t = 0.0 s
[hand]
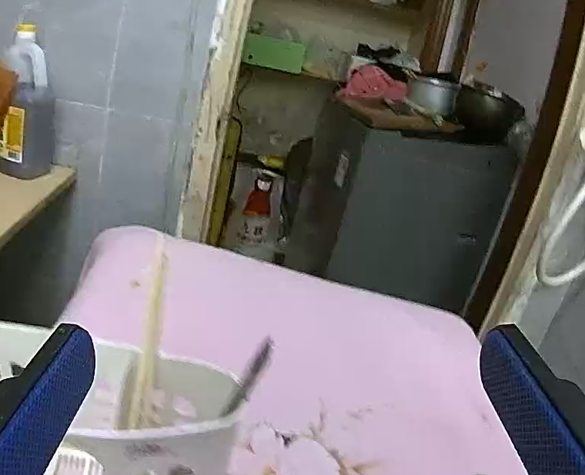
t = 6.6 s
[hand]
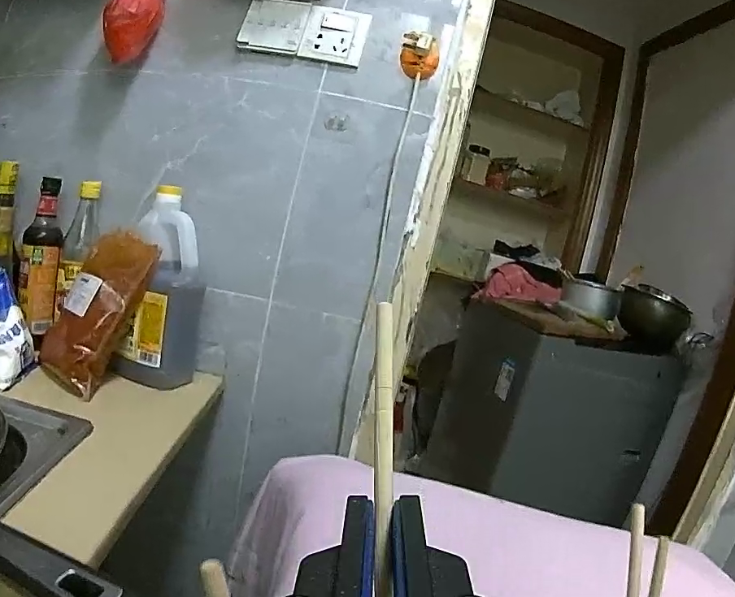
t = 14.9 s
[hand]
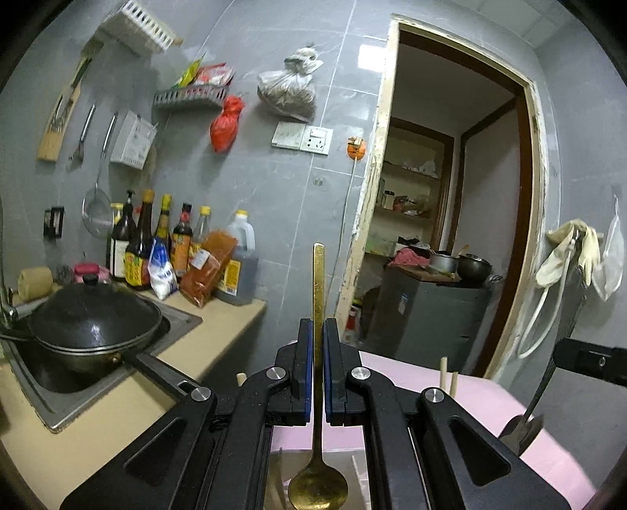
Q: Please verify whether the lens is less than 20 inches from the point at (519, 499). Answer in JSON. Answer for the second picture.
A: {"estimate": false}
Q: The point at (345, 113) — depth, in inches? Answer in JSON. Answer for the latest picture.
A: {"estimate_in": 24.9}
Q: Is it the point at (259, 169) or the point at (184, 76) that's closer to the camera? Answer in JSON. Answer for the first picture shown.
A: {"estimate": "point at (184, 76)"}
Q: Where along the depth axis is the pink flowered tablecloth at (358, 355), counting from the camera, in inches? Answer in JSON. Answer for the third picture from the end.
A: {"estimate_in": 19.7}
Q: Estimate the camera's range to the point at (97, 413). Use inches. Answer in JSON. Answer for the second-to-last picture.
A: {"estimate_in": 19.0}
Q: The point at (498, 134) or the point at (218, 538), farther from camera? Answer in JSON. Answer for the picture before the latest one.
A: {"estimate": "point at (498, 134)"}
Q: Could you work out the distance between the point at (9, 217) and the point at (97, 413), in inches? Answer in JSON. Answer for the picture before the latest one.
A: {"estimate_in": 12.5}
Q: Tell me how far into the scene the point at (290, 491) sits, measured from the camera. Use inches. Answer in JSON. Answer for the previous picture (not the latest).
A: {"estimate_in": 17.7}
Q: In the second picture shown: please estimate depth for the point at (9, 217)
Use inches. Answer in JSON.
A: {"estimate_in": 21.6}
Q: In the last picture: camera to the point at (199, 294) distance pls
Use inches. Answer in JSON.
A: {"estimate_in": 21.9}
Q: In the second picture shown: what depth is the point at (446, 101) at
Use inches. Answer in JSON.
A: {"estimate_in": 26.2}
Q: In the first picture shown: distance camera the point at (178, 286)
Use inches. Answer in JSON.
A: {"estimate_in": 20.8}
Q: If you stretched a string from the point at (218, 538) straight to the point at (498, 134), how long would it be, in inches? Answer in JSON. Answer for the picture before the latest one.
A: {"estimate_in": 73.0}
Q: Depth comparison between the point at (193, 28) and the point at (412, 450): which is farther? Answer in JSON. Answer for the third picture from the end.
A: {"estimate": "point at (193, 28)"}
